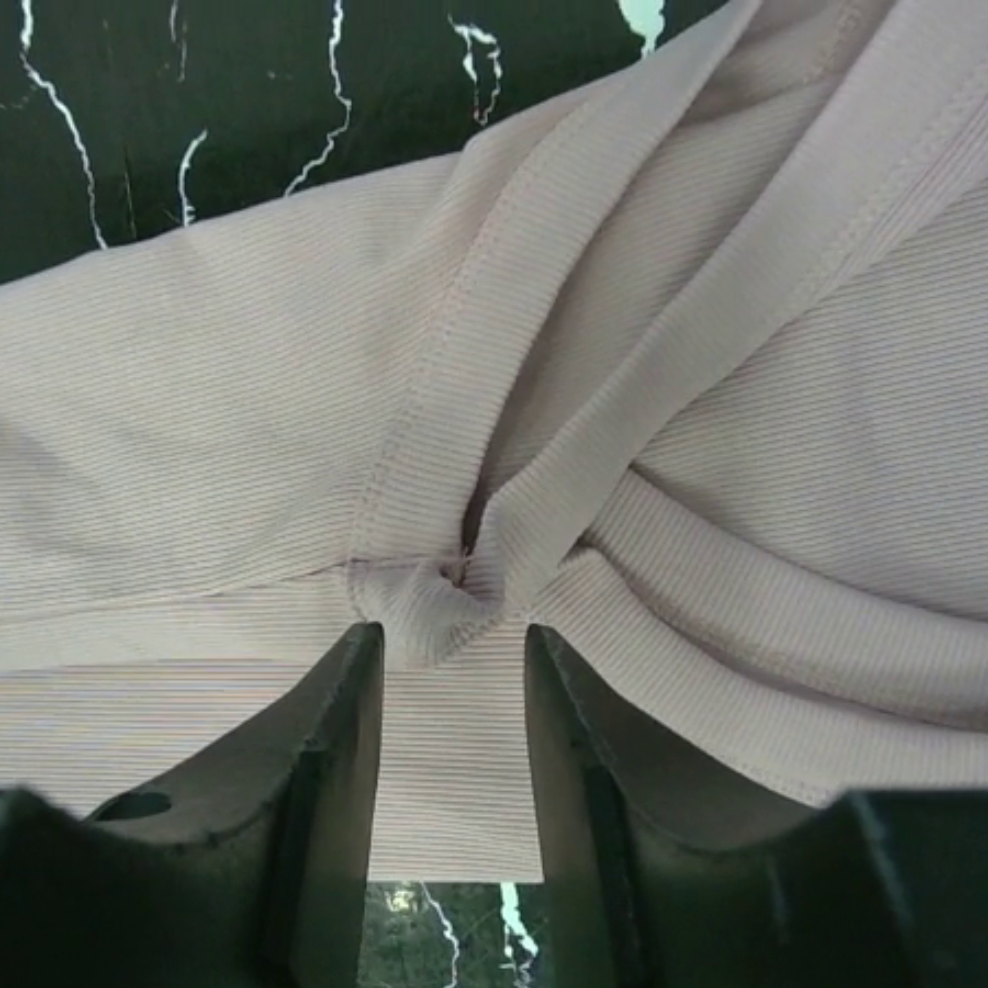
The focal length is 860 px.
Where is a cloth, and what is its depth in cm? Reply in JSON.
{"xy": [738, 374], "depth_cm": 18.3}
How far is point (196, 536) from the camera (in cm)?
20.0
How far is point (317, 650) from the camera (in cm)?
20.1
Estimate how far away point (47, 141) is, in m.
0.211
